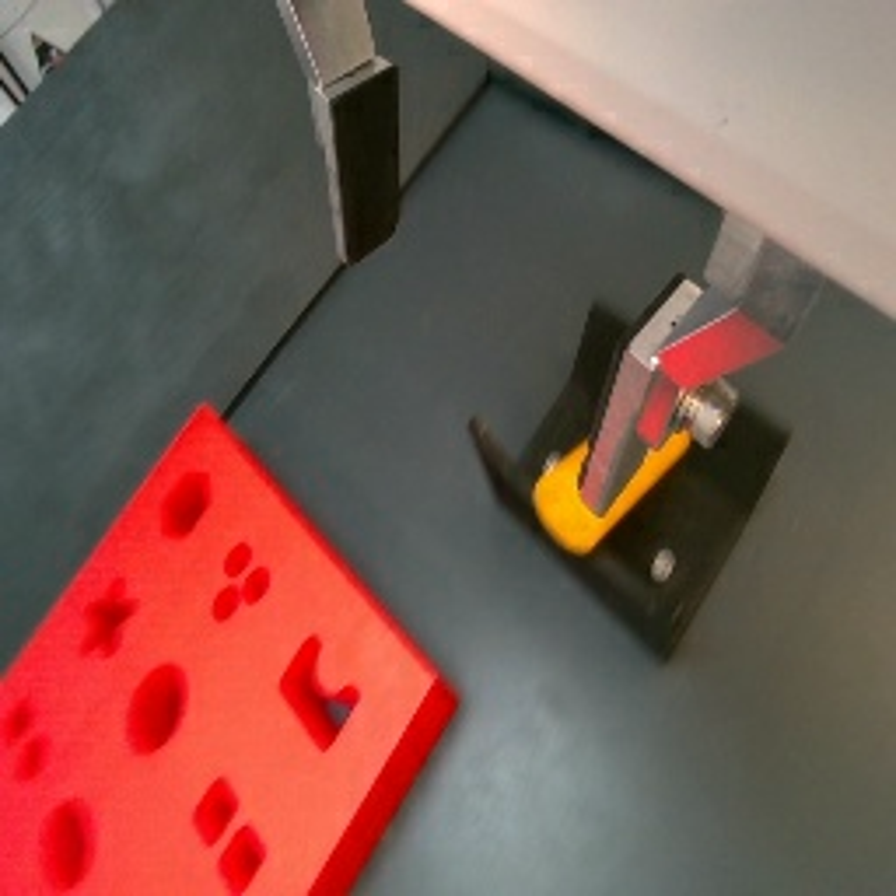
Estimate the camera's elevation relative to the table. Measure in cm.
31.5 centimetres
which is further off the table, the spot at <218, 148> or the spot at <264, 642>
The spot at <218, 148>
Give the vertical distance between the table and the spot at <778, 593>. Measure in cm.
0.0 centimetres
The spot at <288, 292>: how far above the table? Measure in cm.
2.0 centimetres
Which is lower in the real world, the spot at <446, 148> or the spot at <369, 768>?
The spot at <446, 148>
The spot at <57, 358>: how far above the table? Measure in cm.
8.4 centimetres
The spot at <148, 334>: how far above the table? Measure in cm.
6.0 centimetres
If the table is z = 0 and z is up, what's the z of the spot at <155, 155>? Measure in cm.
10.9 centimetres
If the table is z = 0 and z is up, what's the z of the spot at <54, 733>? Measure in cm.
5.0 centimetres
